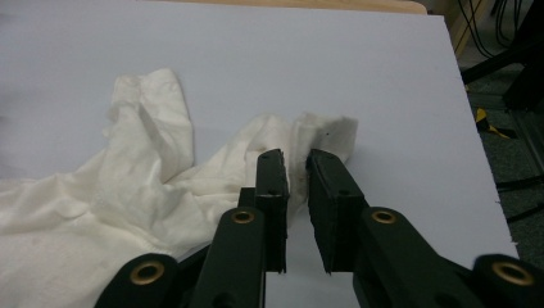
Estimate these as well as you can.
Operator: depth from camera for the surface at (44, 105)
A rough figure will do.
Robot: 24cm.
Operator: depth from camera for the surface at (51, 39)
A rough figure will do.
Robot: 33cm.
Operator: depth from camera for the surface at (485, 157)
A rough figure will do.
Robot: 18cm.
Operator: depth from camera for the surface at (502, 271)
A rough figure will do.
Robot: 5cm.
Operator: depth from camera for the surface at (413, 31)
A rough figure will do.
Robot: 29cm.
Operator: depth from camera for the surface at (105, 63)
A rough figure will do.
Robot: 28cm.
